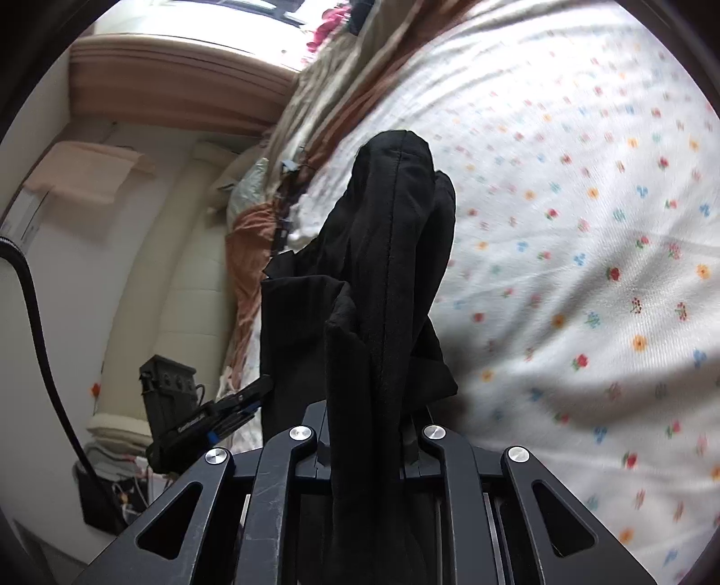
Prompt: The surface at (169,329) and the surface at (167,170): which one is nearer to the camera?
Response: That's the surface at (169,329).

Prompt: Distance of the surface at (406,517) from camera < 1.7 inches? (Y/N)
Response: N.

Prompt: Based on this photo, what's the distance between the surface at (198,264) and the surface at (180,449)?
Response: My estimate is 51 inches.

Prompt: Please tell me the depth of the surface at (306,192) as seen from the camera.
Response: Looks like 29 inches.

